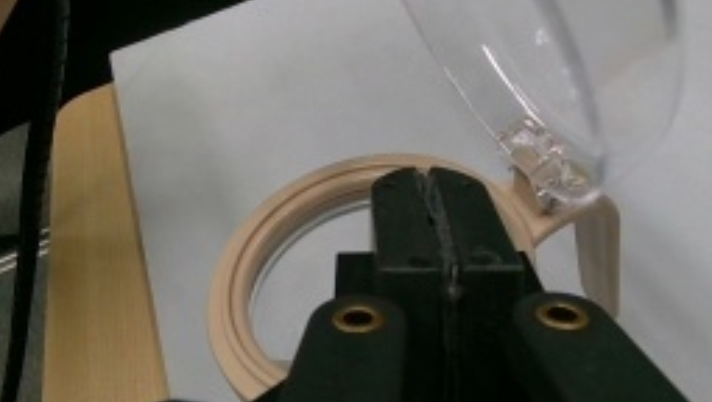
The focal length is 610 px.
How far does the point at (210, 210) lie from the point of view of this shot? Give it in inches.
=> 12.1 inches
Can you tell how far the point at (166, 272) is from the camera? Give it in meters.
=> 0.285 meters
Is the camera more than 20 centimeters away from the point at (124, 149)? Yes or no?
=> Yes
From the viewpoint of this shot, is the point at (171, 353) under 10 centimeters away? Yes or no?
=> No
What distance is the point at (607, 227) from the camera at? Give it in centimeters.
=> 15.9 centimeters
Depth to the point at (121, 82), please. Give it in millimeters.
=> 408 millimeters
